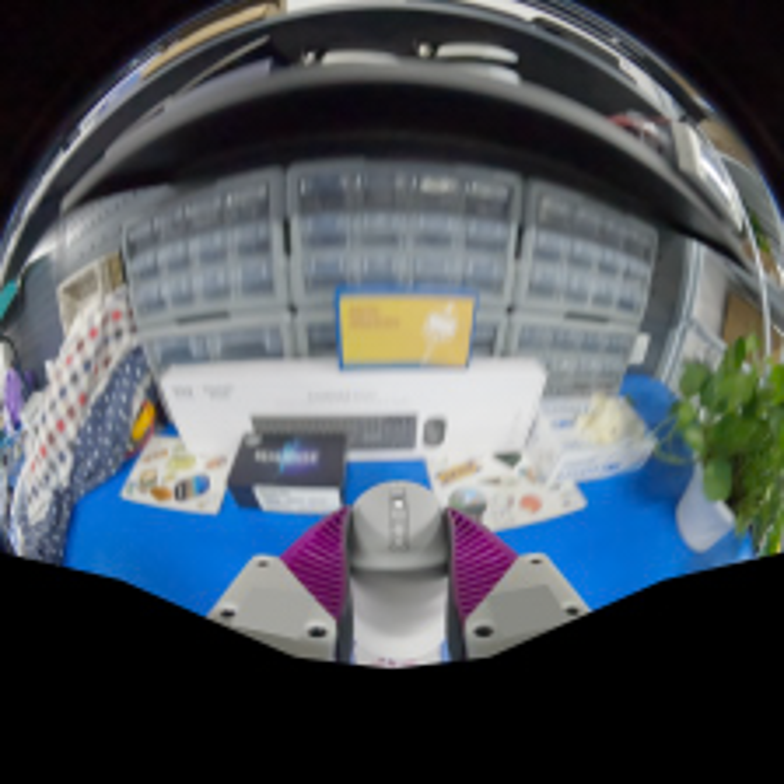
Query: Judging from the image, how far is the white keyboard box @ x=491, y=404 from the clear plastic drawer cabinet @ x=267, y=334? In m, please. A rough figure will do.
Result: 0.31 m
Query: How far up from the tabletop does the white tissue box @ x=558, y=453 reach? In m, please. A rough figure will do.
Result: 0.07 m
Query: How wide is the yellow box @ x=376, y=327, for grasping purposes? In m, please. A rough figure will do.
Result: 0.07 m
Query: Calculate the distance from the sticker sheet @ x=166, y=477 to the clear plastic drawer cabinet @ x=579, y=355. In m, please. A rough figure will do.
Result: 0.68 m
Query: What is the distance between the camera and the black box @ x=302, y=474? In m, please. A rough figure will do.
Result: 0.33 m
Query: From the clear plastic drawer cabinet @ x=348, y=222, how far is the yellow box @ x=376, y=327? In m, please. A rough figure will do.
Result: 0.13 m
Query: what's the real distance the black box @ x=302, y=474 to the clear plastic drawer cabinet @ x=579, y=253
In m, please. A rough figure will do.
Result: 0.46 m
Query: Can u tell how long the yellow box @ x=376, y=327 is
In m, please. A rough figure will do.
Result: 0.14 m
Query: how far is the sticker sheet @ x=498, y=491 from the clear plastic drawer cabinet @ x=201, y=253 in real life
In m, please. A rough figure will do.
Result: 0.50 m
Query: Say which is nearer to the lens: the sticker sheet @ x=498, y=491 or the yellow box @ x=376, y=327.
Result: the yellow box
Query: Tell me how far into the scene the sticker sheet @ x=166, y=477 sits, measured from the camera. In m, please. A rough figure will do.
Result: 0.36 m
